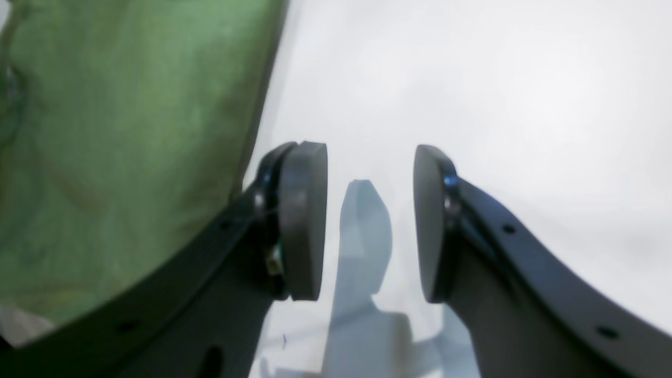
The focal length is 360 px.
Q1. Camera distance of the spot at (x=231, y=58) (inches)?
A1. 6.7 in

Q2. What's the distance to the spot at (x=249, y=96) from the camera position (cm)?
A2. 16.9 cm

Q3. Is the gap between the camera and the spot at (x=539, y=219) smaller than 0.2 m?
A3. yes

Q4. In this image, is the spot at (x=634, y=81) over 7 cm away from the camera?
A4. yes

